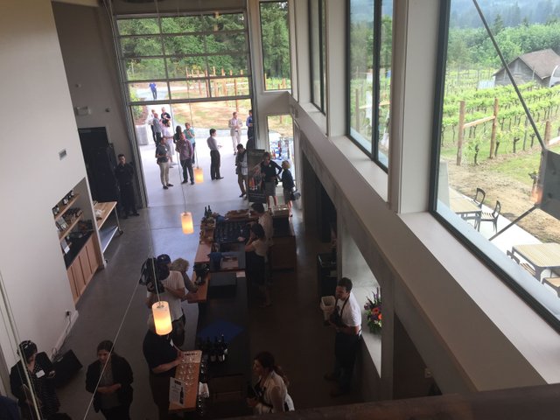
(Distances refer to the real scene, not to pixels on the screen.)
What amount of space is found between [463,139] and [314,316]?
491 centimetres

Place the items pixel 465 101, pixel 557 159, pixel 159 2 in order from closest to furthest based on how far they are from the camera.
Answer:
pixel 557 159 < pixel 465 101 < pixel 159 2

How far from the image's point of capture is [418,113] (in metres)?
3.72

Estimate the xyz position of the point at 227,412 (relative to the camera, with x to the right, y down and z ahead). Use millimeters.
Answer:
(-549, 2134, 5133)

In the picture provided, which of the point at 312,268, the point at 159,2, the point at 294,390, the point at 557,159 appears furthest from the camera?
the point at 159,2

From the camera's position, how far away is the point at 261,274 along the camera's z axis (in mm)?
7836

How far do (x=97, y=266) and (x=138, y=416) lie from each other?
462 cm

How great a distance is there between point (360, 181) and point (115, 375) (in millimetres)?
3212

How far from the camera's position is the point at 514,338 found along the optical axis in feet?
7.64

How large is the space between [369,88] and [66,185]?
17.9ft

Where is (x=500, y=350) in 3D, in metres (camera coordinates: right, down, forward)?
(1.08, 0.69, 2.38)

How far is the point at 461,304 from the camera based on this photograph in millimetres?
2809

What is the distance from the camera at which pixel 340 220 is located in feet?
21.0

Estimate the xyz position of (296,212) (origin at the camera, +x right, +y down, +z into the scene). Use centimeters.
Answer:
(40, 5, 1217)

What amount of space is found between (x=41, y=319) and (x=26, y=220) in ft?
4.59

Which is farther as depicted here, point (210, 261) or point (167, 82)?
point (167, 82)

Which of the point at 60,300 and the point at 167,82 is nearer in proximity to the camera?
the point at 60,300

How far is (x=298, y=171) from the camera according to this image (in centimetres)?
1259

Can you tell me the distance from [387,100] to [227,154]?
39.8 feet

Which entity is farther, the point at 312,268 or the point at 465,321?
the point at 312,268

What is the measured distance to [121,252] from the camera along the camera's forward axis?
1061 centimetres

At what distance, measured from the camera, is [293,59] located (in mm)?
11516

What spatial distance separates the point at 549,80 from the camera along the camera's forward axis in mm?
2334
